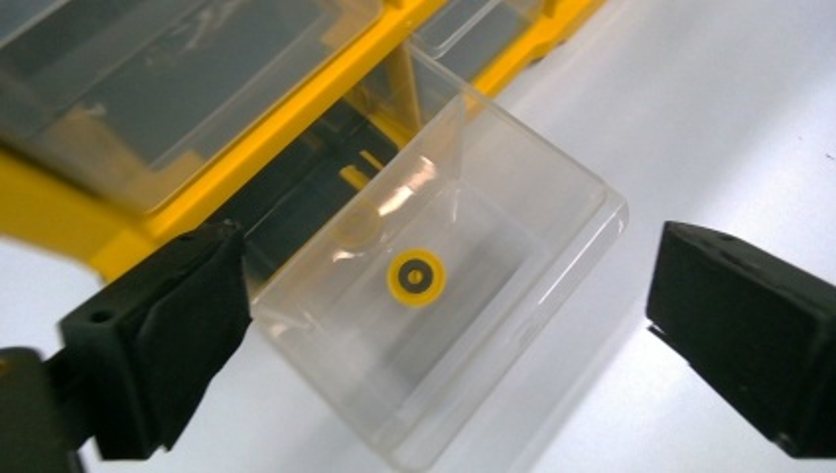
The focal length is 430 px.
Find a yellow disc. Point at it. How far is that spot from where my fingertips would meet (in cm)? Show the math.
Where the fingertips would meet: pixel (456, 244), depth ≈ 11.2 cm
Yellow disc: pixel (417, 278), depth ≈ 21.9 cm
Forward = object depth − fingertip depth = 21.9 − 11.2 = 10.7 cm
Right of the fingertips ≈ -1.0 cm
Down from the fingertips ≈ 1.9 cm
Total distance = √(forward² + right² + down²) = √(10.7² + (-1.0)² + 1.9²) = 10.9 cm
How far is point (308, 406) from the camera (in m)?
0.231
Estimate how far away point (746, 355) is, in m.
0.072
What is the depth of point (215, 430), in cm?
23.1
